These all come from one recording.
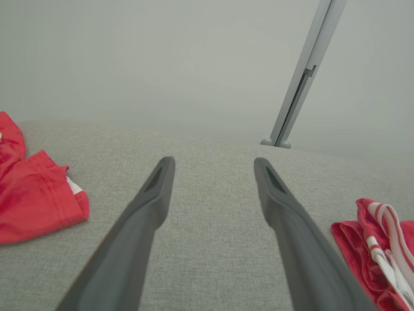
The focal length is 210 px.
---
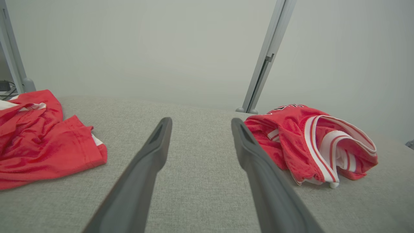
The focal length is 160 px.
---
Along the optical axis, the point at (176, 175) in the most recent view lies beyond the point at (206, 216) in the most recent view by 3.9 centimetres.
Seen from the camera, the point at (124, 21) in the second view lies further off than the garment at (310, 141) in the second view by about 32.1 centimetres.
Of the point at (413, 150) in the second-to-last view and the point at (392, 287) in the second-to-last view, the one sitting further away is the point at (413, 150) in the second-to-last view.
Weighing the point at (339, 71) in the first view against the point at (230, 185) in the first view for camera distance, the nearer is the point at (230, 185) in the first view.
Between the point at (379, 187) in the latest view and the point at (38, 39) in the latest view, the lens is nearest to the point at (379, 187) in the latest view.
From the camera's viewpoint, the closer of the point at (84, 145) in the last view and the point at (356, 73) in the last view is the point at (84, 145) in the last view.
